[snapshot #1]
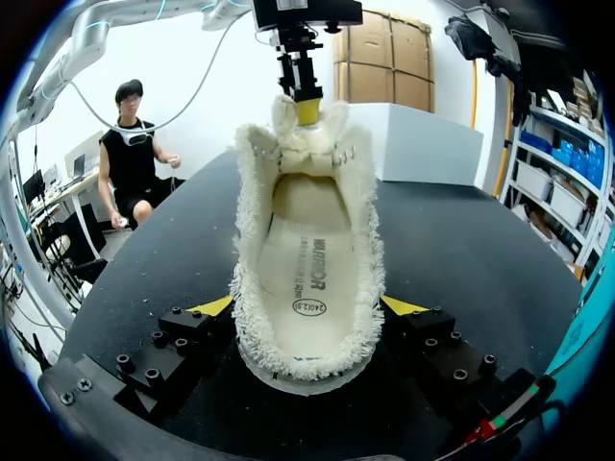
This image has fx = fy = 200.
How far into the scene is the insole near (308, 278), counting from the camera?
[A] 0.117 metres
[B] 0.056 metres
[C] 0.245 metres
A
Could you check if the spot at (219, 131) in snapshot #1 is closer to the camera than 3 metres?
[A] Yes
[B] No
A
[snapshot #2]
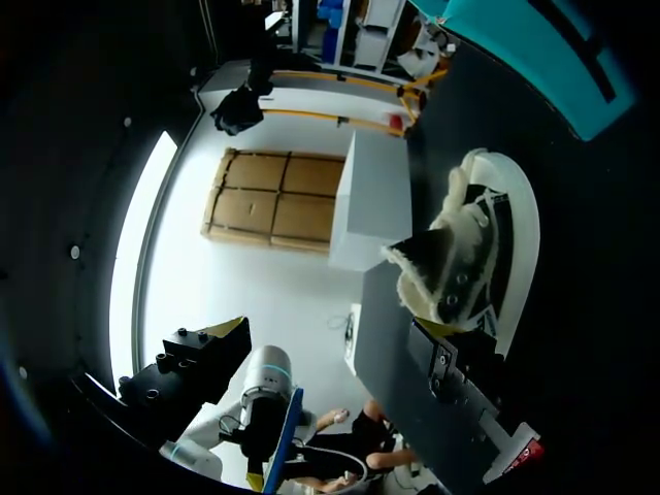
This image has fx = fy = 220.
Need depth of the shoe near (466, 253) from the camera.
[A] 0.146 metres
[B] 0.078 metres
A
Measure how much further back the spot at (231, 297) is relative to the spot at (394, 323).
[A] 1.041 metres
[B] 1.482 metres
A
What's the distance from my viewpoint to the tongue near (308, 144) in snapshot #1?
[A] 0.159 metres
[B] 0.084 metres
A
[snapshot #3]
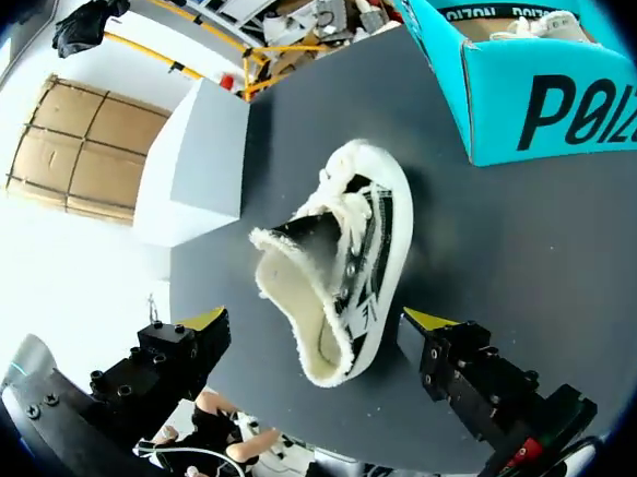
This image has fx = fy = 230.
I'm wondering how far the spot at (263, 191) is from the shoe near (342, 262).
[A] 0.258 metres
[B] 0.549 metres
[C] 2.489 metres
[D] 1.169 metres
A
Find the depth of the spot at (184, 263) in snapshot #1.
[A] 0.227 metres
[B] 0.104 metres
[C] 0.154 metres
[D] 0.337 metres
C
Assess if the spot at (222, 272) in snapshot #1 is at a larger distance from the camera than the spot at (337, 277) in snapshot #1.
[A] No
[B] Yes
B
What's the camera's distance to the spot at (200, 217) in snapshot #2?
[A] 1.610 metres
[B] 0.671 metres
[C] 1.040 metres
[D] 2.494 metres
A
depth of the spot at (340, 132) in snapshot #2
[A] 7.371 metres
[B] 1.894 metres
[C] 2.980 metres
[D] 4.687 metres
B
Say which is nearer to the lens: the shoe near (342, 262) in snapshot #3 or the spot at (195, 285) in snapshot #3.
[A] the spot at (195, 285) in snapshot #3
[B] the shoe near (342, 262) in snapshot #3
B
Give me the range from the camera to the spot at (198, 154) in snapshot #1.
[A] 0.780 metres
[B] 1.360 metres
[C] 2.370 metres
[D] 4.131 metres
B
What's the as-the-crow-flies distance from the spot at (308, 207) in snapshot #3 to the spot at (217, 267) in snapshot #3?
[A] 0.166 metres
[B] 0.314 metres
B
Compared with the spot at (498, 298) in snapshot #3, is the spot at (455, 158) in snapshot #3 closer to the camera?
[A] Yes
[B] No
B
